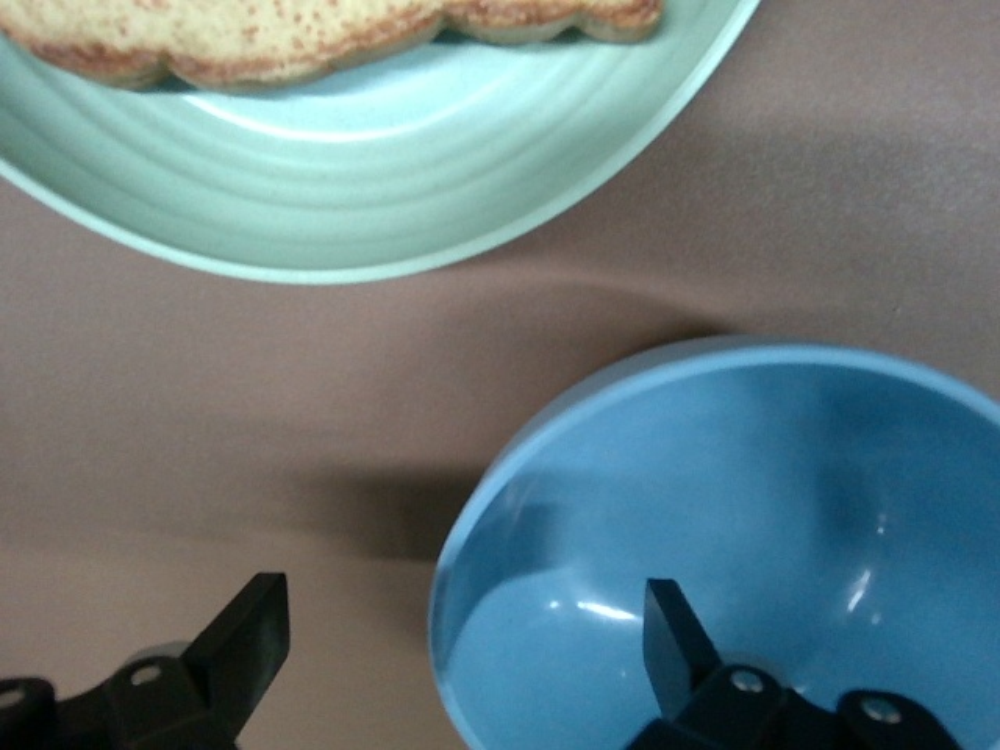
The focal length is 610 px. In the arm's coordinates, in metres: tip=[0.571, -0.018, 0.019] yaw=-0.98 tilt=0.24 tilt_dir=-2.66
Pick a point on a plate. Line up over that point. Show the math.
Plate: at (400, 164)
Where the gripper would land: (466, 610)
Gap right in the image ≈ -0.012 m
Gap up in the image ≈ 0.115 m
Image right, in the arm's axes = (cos(yaw), sin(yaw)) = (cos(-0.98), sin(-0.98)) = (0.557, -0.830)
Image up, in the arm's axes = (-sin(yaw), cos(yaw)) = (0.830, 0.557)
Move = gap right × image right + gap up × image up = -0.012 × (0.557, -0.830) + 0.115 × (0.830, 0.557) = (0.089, 0.074) m
Goal = tip + move = (0.571, -0.018) + (0.089, 0.074) = (0.660, 0.056) m
Length of the move = √(0.089² + 0.074²) = 0.116 m
Lined up before moving (within 0.02 m)? 0.116 ≥ 0.02, so no
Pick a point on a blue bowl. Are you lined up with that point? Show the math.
Blue bowl: at (810, 485)
Where the gripper would land: (466, 610)
Gap right in the image ≈ 0.092 m
Gap up in the image ≈ 0.032 m
Image right, in the arm's axes = (cos(yaw), sin(yaw)) = (cos(-0.98), sin(-0.98)) = (0.557, -0.830)
Image up, in the arm's axes = (-sin(yaw), cos(yaw)) = (0.830, 0.557)
Move = gap right × image right + gap up × image up = 0.092 × (0.557, -0.830) + 0.032 × (0.830, 0.557) = (0.078, -0.059) m
Goal = tip + move = (0.571, -0.018) + (0.078, -0.059) = (0.649, -0.077) m
Length of the move = √(0.078² + (-0.059)²) = 0.098 m
Lined up (within 0.02 m)? 0.098 ≥ 0.02, so no
